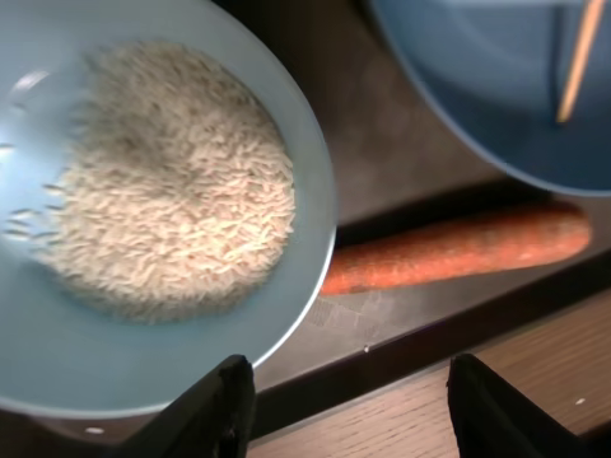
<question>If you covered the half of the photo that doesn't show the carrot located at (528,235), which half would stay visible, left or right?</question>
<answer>Right.</answer>
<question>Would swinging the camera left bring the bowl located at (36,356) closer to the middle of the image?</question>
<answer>Yes.</answer>
